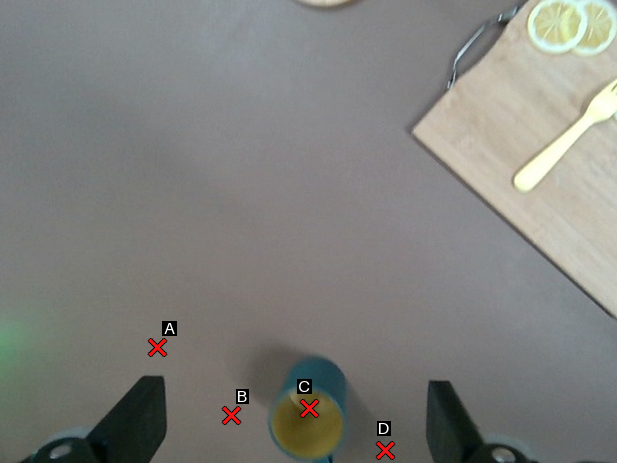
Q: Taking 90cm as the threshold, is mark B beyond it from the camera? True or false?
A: False.
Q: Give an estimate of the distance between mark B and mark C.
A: It's about 10.4cm.
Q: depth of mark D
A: Estimated at 55.5cm.
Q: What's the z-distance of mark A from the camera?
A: The depth is 57.7cm.
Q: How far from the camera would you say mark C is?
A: Mark C sits about 55.2cm away.
